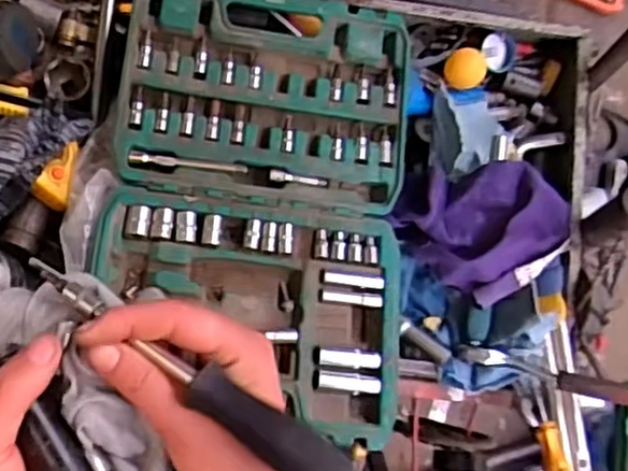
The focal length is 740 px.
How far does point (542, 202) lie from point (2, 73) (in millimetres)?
468

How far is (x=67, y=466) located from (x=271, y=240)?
316 millimetres

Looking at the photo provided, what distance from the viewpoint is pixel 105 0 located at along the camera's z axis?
668 mm

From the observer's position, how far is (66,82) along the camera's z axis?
2.192 ft

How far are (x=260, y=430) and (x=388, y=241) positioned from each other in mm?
334

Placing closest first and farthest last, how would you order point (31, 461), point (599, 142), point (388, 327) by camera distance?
point (31, 461), point (388, 327), point (599, 142)

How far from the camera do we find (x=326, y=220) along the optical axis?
2.045 feet

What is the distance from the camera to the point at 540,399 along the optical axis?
0.656 metres

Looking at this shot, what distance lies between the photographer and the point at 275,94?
651mm

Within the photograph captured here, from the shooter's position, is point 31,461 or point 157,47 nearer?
point 31,461

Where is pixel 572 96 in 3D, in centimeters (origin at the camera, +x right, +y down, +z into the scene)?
(24.0, -13.0, 73.9)

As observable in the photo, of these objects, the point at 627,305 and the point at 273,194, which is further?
the point at 627,305

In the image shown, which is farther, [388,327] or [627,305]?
[627,305]

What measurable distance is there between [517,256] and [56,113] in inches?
15.98

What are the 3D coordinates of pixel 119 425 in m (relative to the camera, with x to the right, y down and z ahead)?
(-0.091, 0.089, 0.337)

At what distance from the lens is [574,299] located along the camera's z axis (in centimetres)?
70.1

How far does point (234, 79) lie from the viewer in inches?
25.36

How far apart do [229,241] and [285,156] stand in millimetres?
87

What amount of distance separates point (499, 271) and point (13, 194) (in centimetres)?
41.3

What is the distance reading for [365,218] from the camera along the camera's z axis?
24.95 inches

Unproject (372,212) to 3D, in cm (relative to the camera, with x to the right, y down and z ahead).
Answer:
(4.8, -1.9, 63.6)

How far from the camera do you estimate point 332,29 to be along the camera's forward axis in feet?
2.204

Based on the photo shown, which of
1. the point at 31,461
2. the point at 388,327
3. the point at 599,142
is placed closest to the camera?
the point at 31,461
